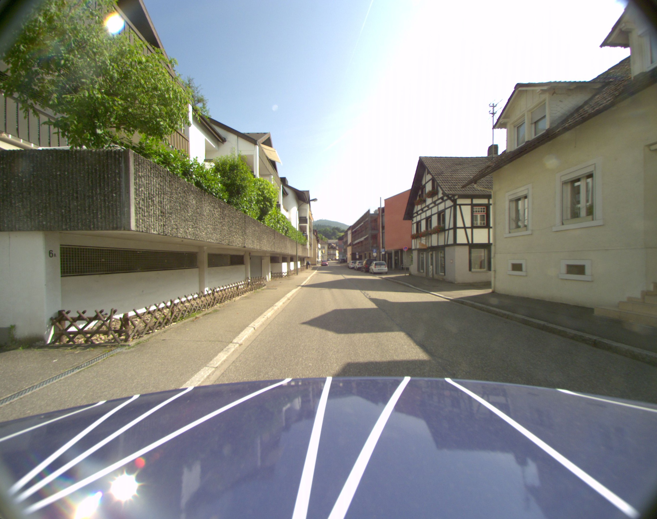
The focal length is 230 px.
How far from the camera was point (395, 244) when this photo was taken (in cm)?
3258

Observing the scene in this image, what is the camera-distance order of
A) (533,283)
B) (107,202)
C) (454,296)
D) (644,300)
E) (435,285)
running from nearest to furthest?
(107,202), (644,300), (533,283), (454,296), (435,285)

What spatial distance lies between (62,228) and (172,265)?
395 cm

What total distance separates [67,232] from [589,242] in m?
11.6

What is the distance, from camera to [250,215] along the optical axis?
33.5ft

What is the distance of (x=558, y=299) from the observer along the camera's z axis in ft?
23.8

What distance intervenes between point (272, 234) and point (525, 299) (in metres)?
12.0

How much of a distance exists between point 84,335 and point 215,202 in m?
4.15

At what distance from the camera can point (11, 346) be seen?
3.79 m

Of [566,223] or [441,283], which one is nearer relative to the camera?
[566,223]

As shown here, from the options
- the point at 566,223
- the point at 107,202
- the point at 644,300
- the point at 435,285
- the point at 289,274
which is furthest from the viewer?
the point at 289,274

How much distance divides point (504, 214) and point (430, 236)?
7653 millimetres

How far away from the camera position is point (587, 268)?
6.38 metres

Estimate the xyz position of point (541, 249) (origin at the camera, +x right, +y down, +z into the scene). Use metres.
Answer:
(7.19, -0.42, 7.85)

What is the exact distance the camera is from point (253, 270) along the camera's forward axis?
53.8ft

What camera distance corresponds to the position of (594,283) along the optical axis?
624cm

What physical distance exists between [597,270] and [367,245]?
43438 mm

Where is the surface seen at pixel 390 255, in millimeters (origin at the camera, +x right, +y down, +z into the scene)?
(10487, -1173, 40068)

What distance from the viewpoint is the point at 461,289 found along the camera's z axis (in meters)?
12.8

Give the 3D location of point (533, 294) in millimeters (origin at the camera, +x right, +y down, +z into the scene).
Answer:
(7184, 1127, 8147)

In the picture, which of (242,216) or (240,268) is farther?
(240,268)

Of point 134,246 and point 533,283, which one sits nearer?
point 134,246

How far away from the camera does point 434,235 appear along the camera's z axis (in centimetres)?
1579
